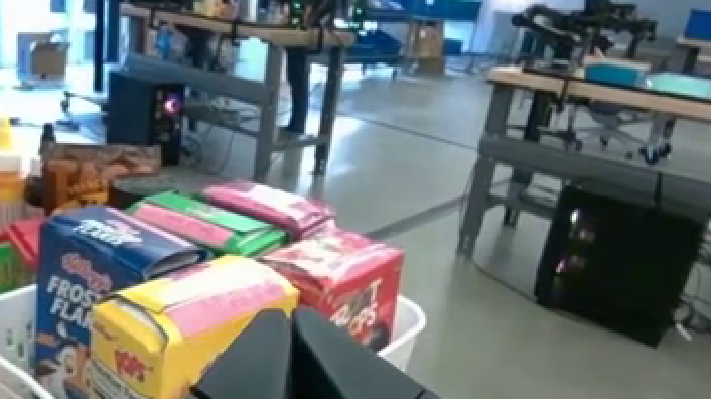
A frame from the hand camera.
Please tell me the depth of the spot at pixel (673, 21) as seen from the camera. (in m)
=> 3.879 metres from the camera.
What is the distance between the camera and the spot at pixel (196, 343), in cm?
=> Maybe 21.4 centimetres.
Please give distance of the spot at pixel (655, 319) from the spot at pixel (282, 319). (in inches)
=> roughly 84.9 inches
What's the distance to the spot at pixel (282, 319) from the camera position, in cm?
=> Close to 9.8 centimetres.
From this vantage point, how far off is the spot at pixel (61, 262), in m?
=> Its depth is about 0.265 metres.
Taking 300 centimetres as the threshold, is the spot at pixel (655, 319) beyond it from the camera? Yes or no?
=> No.
